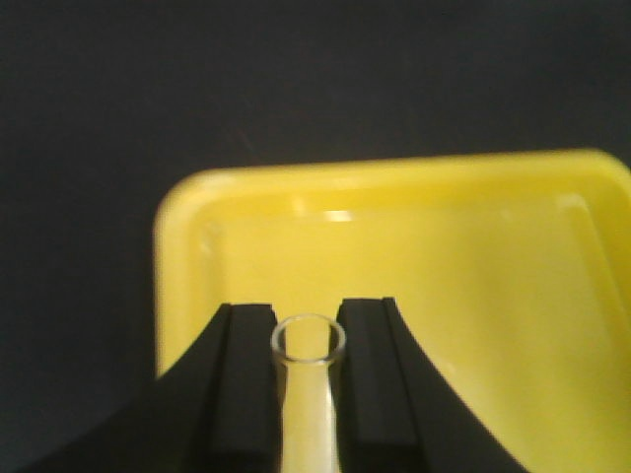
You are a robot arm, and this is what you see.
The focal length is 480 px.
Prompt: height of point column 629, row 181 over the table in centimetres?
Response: 3.0 centimeters

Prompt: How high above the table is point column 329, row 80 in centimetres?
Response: 0.0 centimeters

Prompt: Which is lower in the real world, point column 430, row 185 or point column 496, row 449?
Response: point column 430, row 185

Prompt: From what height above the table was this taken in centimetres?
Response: 29.5 centimeters

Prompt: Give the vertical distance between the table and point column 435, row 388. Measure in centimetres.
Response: 21.3 centimeters

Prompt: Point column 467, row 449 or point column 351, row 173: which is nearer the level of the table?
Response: point column 351, row 173

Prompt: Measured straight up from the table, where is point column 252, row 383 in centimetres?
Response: 20.4 centimeters

